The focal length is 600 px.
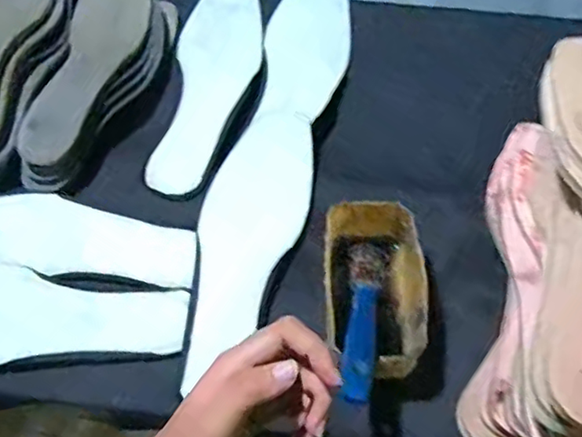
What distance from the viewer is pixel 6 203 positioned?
0.557m

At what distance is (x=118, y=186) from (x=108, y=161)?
0.029m

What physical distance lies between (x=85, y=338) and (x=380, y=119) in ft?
1.165

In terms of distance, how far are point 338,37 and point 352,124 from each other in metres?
0.091

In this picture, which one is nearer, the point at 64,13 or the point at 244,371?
the point at 244,371

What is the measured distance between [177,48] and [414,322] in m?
0.385

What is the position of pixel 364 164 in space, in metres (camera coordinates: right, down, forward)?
(0.072, -0.052, 0.586)

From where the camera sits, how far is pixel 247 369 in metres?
0.309

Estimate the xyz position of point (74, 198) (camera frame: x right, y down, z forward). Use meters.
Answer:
(-0.201, -0.019, 0.556)

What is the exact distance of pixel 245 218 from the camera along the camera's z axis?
530mm

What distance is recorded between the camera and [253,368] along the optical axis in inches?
12.13

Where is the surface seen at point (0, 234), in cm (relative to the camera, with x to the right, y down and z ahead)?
(-26.4, 1.5, 54.6)

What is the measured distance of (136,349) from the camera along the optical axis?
49.4 cm

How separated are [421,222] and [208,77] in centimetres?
25.6

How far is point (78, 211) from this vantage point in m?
0.541

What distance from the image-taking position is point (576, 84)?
0.375 m

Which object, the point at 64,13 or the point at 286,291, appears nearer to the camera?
the point at 286,291

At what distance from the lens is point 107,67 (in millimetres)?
576

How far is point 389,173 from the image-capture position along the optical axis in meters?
0.588

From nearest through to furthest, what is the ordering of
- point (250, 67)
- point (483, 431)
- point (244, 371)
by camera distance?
point (244, 371) < point (483, 431) < point (250, 67)

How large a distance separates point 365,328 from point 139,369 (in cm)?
19.3

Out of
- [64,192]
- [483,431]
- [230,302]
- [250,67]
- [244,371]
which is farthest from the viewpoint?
[250,67]
